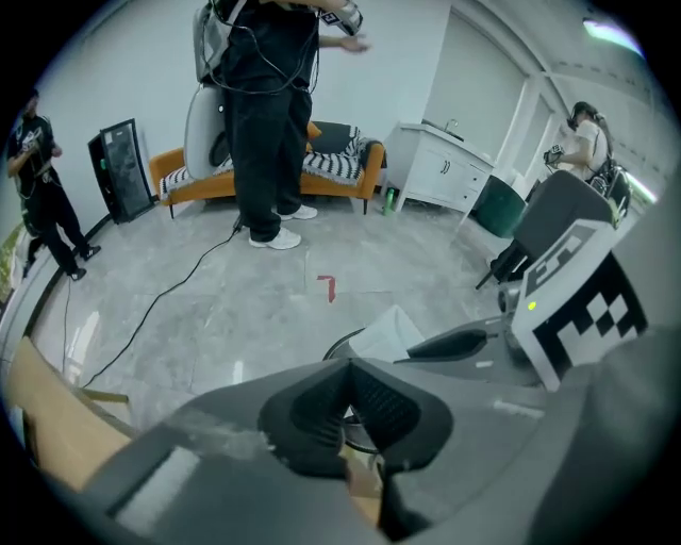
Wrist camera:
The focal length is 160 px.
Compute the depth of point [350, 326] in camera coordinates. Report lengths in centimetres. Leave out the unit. 60.3
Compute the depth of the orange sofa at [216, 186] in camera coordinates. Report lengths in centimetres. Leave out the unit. 81.7
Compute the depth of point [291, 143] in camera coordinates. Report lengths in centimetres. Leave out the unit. 59.6
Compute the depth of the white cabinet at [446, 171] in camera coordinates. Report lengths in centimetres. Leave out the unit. 114.3
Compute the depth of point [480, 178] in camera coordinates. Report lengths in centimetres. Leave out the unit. 118.6
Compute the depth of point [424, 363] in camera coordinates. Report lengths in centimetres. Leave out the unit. 11.3
